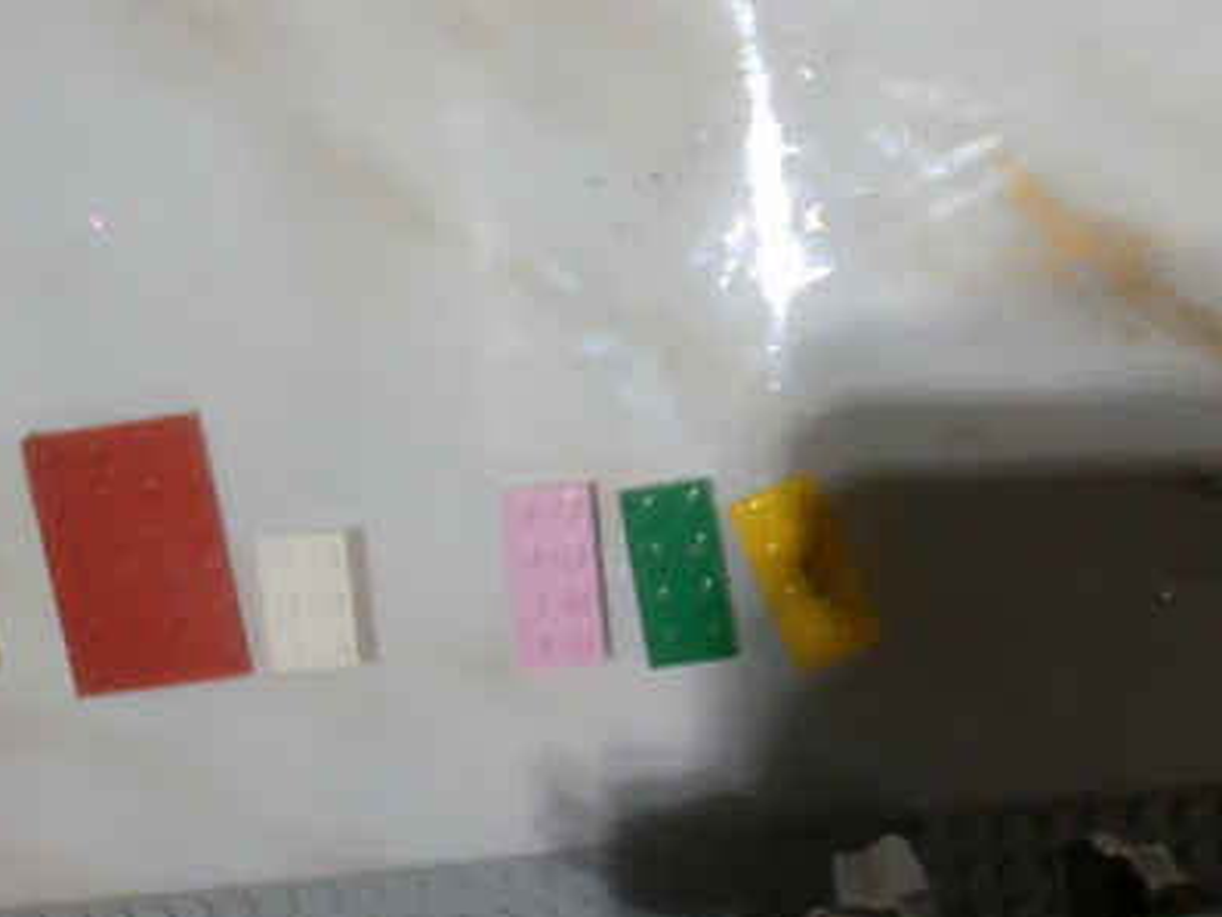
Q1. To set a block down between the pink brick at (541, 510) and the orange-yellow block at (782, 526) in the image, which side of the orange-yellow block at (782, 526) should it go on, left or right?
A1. left

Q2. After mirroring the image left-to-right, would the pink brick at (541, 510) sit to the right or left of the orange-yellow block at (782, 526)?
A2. right

